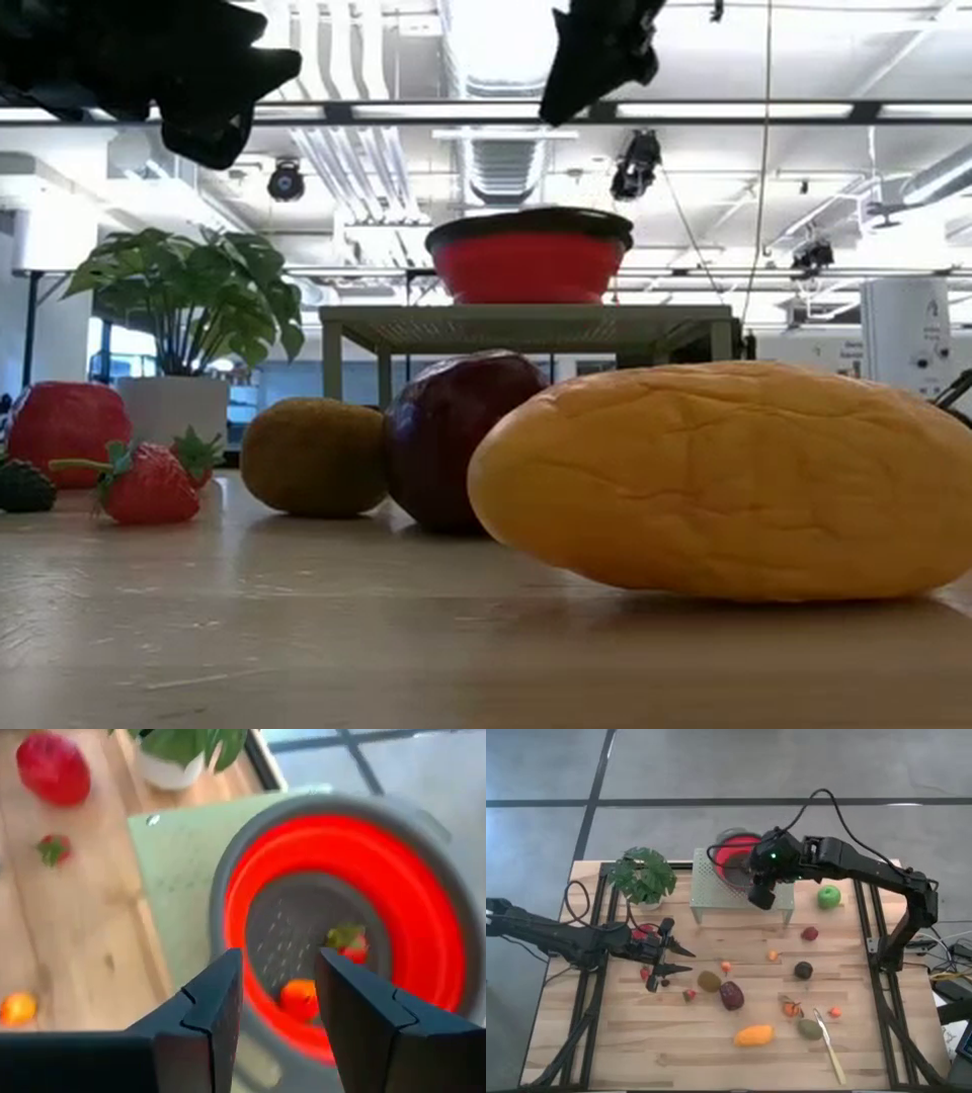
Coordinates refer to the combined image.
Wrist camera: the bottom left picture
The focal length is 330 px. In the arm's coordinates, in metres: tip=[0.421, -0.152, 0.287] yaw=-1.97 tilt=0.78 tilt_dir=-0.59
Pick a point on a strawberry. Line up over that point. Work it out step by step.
Strawberry: at (347, 941)
Where the gripper would land: (215, 1023)
Error right in the picture ≈ 0.092 m
Error up in the picture ≈ 0.055 m
Picture right, in the arm's axes = (cos(yaw), sin(yaw)) = (cos(-1.97), sin(-1.97)) = (-0.389, -0.921)
Picture up, in the arm's axes = (-sin(yaw), cos(yaw)) = (0.921, -0.389)
Move = error right · picture right + error up · picture up = 0.092 · (-0.389, -0.921) + 0.055 · (0.921, -0.389) = (0.015, -0.106) m
Goal = tip + move = (0.421, -0.152) + (0.015, -0.106) = (0.436, -0.258) m
Distance to move = √(0.015² + (-0.106)²) = 0.107 m
Lined up to begin with (within 0.02 m)? 0.107 ≥ 0.02, so no
